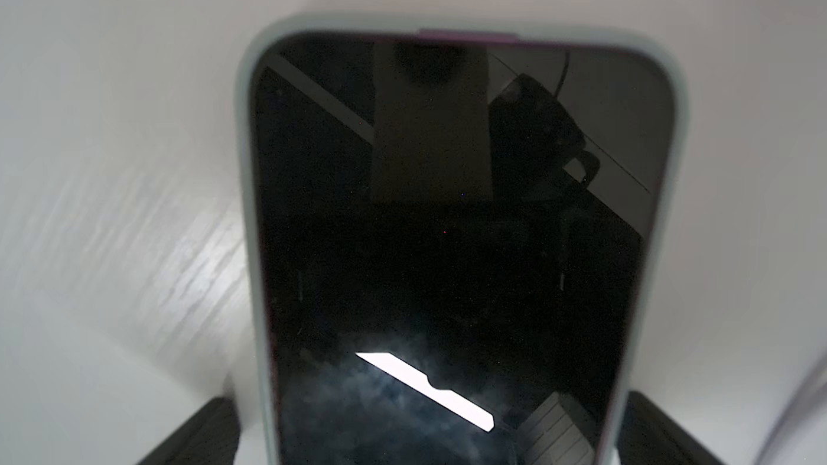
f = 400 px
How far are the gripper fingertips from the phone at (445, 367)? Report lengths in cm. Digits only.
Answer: 1.2
